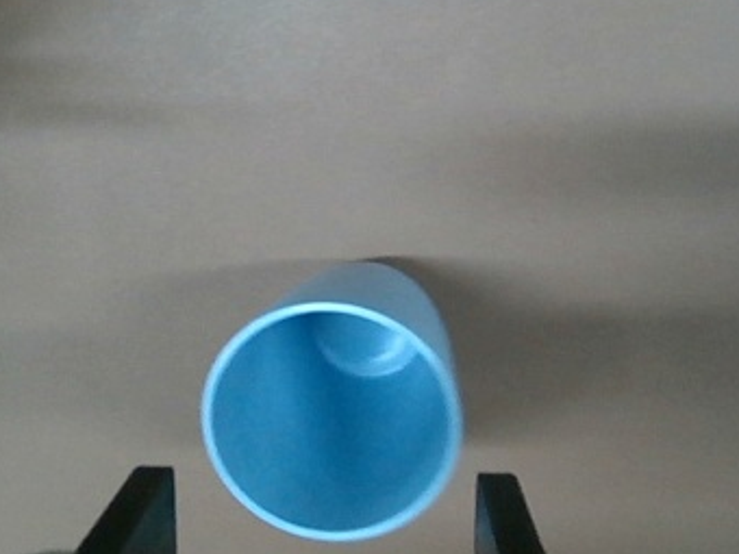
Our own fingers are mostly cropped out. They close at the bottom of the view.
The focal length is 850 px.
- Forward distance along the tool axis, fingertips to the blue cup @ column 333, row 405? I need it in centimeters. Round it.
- 18 cm
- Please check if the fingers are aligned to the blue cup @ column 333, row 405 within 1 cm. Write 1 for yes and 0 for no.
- 0
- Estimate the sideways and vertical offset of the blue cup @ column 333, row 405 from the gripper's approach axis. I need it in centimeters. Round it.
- left by 1 cm, down by 3 cm
